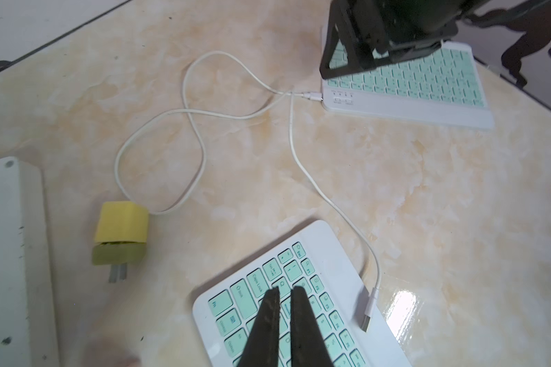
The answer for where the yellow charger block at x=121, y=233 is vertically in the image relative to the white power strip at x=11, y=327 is up.
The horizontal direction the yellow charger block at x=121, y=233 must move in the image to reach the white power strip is left.
